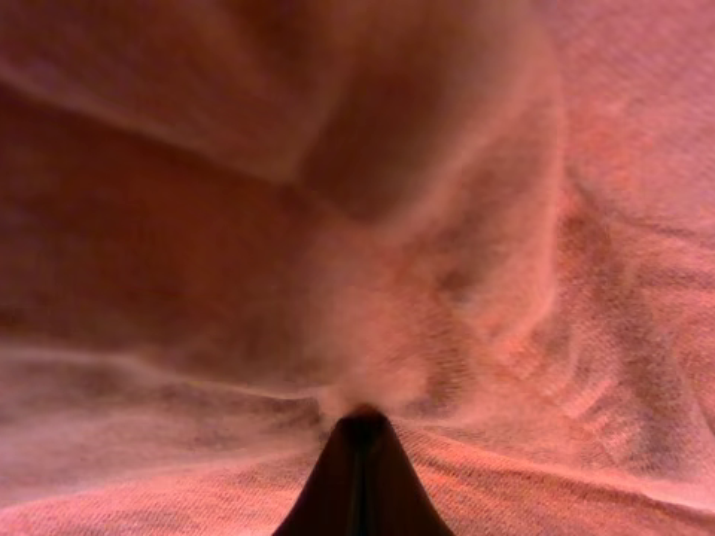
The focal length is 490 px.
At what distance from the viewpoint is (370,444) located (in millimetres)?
79

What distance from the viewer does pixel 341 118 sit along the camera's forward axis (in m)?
0.07

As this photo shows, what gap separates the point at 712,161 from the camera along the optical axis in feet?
0.24

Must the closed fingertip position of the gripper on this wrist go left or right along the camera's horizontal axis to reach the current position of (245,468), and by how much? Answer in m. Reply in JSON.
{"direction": "left", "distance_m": 0.025}

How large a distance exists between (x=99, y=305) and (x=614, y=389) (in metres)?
0.10

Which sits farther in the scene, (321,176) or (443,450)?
(443,450)

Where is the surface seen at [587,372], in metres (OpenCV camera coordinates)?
(0.044, 0.020, 0.092)

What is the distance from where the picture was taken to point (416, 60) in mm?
67

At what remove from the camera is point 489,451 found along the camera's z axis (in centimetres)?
10.2

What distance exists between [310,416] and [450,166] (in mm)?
54

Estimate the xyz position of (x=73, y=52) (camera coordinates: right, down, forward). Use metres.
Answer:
(-0.037, -0.028, 0.063)

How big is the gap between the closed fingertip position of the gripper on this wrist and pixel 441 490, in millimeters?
28

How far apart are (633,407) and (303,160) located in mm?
81

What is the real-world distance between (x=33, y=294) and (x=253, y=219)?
0.04 metres

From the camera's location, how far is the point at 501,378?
9.0 cm

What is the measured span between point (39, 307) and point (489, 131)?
7.6 cm

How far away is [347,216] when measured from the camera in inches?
3.07

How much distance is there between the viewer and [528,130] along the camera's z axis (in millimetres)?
73

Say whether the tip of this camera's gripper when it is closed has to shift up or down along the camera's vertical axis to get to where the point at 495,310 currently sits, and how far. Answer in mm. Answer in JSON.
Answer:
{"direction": "up", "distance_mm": 27}

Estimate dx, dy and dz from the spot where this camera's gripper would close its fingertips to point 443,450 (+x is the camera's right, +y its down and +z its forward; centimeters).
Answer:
(1.7, 0.5, 0.8)

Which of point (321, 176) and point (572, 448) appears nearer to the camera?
point (321, 176)

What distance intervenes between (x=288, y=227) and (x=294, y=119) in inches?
0.65

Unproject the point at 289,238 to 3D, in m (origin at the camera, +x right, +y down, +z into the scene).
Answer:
(-0.011, -0.005, 0.078)

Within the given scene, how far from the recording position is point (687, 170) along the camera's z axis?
7.5 cm

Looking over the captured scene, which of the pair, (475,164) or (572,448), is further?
(572,448)
